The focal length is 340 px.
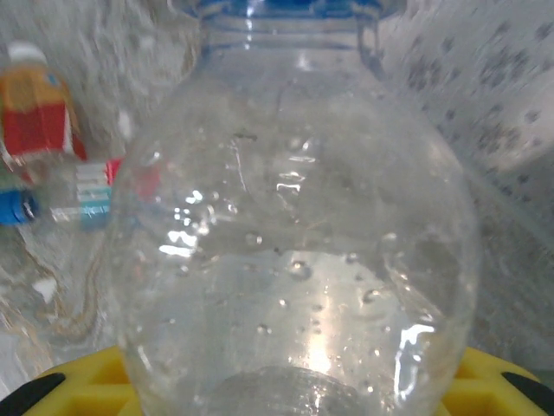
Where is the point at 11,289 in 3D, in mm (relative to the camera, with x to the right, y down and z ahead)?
(-236, 71, 297)

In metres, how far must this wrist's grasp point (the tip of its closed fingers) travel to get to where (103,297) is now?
0.271

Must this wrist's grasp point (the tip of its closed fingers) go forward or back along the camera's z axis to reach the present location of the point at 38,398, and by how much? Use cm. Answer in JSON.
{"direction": "back", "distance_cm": 3.6}

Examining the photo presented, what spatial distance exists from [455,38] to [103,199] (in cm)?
38.1

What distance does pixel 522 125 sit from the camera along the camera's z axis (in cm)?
36.3

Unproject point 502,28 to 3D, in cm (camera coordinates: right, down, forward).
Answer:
(21.2, -17.0, 31.6)

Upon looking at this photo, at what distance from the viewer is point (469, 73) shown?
36.5cm

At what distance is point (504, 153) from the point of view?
0.400m

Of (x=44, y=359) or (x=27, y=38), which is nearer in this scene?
(x=44, y=359)

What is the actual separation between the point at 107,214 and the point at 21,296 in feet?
0.354

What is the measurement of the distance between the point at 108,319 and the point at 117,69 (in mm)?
270

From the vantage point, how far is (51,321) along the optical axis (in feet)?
0.964

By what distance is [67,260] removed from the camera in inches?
12.25

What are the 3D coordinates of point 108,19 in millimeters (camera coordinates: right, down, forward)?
(-202, -225, 398)

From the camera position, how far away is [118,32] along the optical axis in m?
0.395

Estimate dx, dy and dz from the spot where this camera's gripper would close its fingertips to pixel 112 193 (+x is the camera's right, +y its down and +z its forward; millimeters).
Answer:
(-142, -48, 193)

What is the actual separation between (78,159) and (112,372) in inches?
11.42

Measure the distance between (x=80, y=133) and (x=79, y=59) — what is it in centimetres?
10.9

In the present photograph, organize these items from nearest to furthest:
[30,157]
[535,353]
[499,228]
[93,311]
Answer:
[30,157] → [93,311] → [535,353] → [499,228]

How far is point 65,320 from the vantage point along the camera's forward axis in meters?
0.296

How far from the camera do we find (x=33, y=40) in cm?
37.4

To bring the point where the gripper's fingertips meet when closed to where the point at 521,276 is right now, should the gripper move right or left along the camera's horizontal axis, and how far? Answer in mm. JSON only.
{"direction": "right", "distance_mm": 276}

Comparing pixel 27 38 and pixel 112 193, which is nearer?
pixel 112 193

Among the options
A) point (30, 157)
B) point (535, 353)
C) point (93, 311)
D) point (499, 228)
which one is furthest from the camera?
point (499, 228)

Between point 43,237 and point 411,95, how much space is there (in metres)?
0.447

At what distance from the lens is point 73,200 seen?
27.6cm

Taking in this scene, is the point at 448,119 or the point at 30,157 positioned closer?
the point at 30,157
